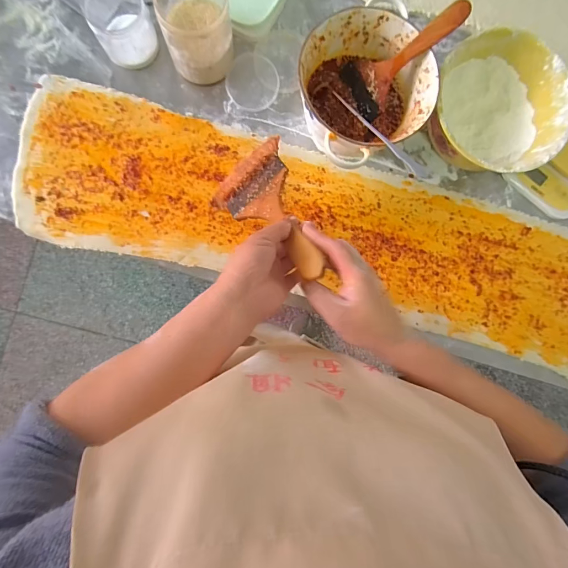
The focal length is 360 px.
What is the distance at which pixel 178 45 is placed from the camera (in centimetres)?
48.3

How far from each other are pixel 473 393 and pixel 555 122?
457 mm

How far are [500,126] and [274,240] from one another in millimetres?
472

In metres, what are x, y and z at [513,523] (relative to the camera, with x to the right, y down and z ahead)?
(0.118, 0.123, 0.191)

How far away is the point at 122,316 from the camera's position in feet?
4.321

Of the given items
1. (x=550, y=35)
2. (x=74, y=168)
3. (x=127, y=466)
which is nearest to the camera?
(x=127, y=466)

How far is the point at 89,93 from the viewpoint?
54.0cm

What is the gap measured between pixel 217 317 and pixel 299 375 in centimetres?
9.4

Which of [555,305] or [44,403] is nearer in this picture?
[44,403]

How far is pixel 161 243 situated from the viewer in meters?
0.546

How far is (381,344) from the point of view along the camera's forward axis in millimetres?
349

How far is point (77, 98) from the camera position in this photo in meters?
0.540

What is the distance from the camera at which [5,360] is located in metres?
1.244

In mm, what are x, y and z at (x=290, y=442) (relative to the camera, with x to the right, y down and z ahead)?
(3, 88, 203)

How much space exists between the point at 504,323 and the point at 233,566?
591mm

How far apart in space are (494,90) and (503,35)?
8.1 cm

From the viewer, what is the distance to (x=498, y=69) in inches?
22.05

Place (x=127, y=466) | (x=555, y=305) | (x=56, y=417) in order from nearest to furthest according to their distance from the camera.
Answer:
1. (x=127, y=466)
2. (x=56, y=417)
3. (x=555, y=305)

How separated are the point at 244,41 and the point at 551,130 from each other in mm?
495

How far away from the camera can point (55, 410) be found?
28.8 cm

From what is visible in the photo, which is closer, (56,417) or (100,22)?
(56,417)

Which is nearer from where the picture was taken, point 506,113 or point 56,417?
point 56,417

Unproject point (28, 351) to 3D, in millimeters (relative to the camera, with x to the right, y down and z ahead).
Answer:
(-890, 233, 1237)
